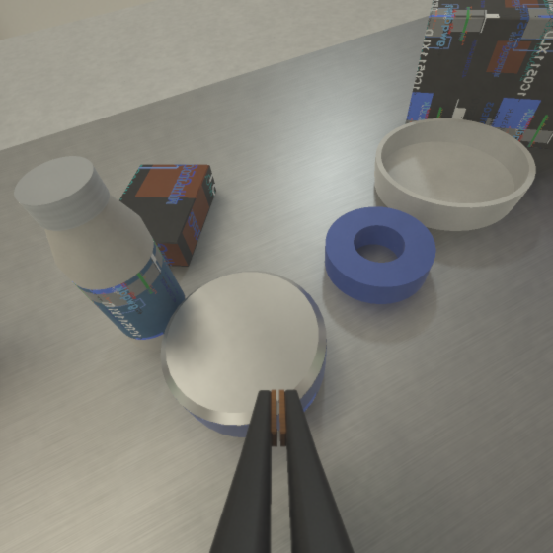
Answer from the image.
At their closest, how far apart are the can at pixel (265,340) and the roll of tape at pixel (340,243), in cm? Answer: 3.0 centimeters
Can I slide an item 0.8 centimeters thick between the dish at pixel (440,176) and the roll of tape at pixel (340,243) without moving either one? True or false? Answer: True
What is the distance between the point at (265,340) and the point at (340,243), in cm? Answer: 8.9 centimeters
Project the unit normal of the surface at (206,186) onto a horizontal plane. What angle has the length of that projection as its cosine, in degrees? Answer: 1°
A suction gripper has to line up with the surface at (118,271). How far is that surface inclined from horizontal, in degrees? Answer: 90°
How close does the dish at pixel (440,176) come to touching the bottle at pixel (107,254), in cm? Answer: 16.3 centimeters
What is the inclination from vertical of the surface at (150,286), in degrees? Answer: 0°
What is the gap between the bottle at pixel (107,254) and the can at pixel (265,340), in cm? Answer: 0.5 centimeters
